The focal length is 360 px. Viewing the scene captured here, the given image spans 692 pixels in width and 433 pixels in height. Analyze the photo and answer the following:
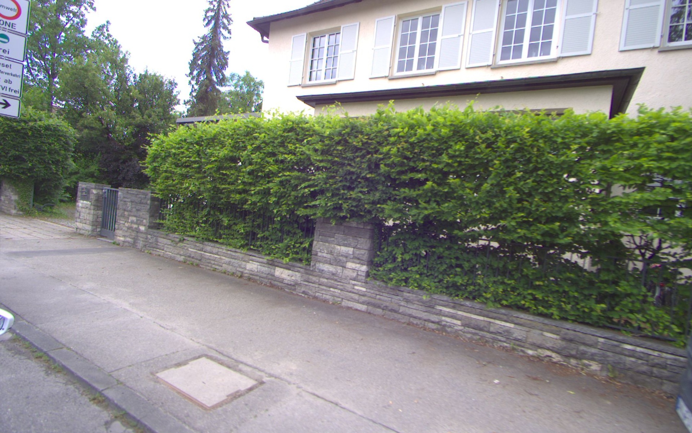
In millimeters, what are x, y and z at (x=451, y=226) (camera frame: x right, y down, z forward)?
(1403, 4, 4792)

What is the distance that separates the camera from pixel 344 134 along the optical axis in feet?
17.3

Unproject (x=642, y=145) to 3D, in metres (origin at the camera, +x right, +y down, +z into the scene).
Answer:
(2.91, -0.76, 3.51)

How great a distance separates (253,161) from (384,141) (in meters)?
2.44

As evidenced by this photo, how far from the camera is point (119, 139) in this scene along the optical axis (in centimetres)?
1922

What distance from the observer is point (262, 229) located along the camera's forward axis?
6690mm

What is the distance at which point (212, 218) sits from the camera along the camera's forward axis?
7326mm

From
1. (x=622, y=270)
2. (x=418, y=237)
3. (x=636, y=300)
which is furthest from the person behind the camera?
(x=418, y=237)

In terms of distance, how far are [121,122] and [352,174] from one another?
19.9 meters

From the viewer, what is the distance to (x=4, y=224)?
424 inches

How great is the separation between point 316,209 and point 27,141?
12.9m

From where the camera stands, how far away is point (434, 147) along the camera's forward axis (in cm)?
447

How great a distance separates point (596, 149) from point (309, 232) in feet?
14.7

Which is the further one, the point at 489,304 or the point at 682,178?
the point at 489,304

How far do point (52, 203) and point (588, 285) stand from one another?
17.6 m

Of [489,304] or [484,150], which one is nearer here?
[484,150]

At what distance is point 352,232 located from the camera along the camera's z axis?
545 cm

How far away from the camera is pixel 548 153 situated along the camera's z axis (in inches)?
152

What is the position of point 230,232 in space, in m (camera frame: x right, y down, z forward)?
(-2.35, 0.13, 7.13)

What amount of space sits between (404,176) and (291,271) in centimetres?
253

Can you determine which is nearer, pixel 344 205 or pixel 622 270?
pixel 622 270

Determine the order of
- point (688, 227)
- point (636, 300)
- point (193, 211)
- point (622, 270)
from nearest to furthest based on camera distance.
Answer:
point (688, 227)
point (636, 300)
point (622, 270)
point (193, 211)

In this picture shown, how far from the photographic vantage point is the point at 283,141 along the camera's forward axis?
19.0ft
